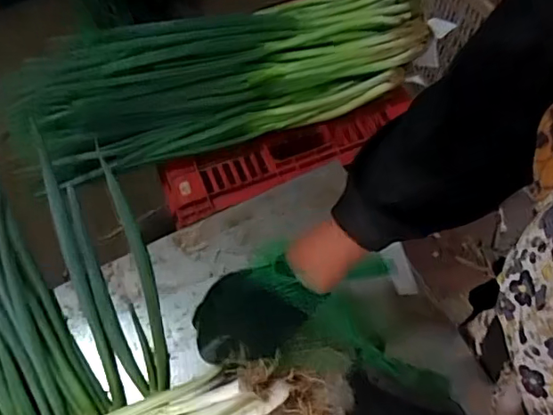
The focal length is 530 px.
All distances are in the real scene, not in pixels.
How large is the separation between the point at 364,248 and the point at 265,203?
0.759 ft

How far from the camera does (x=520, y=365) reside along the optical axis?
1.112 feet

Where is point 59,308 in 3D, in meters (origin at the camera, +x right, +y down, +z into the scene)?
(-0.248, 0.115, 0.597)

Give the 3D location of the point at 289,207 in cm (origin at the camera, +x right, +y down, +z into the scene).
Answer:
(1.6, 0.1, 66.6)

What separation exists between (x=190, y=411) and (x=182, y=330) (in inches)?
4.00

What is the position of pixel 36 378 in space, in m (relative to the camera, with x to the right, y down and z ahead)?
(-0.258, 0.184, 0.561)

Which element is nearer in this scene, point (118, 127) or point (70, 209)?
point (70, 209)

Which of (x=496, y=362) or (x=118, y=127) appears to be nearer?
(x=496, y=362)

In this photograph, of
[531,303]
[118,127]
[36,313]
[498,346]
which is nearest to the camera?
[531,303]

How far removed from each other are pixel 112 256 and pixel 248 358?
1.057 m

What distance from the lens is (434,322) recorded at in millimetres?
611

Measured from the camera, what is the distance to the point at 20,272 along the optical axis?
0.617 m

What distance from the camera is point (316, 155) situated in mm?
860

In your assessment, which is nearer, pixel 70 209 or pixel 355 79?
pixel 70 209

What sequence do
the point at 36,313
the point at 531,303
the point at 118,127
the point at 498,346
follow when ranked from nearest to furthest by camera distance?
the point at 531,303 → the point at 498,346 → the point at 36,313 → the point at 118,127

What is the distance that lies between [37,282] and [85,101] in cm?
29.5

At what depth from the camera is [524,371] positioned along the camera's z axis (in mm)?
339

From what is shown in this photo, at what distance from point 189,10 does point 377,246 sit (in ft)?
5.491

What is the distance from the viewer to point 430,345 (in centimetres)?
60.3

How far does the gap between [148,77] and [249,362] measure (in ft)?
1.533

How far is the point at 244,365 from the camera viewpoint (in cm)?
51.0

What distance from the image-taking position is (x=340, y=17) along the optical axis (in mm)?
891

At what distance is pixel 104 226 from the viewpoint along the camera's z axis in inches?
58.72
